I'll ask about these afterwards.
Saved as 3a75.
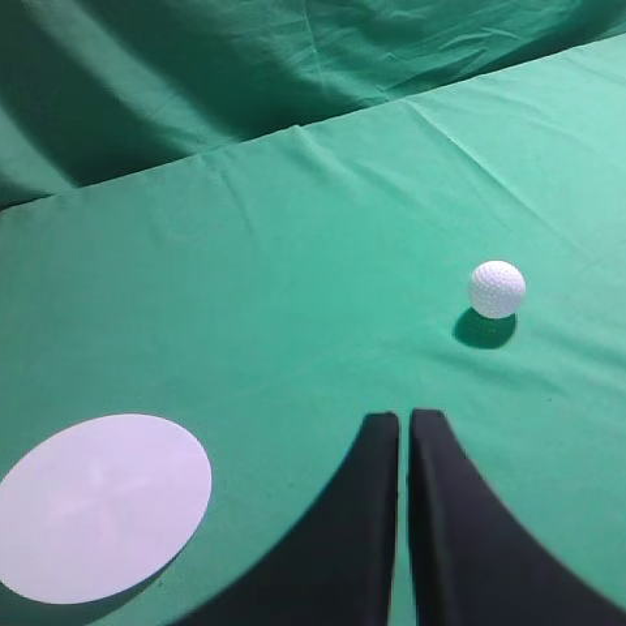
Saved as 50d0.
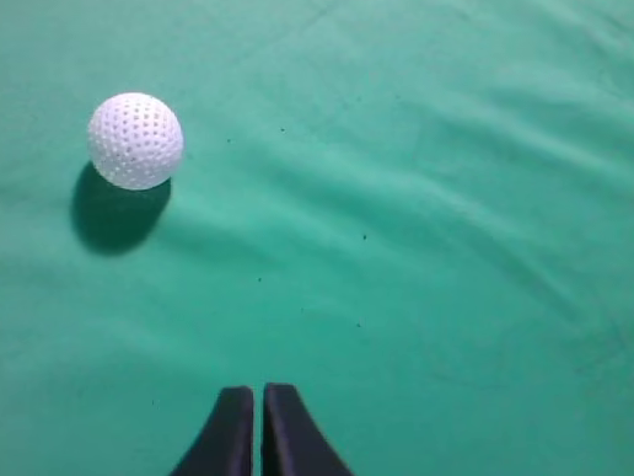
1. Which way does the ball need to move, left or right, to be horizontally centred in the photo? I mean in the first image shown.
Left.
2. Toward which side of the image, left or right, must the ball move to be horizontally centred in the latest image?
Right.
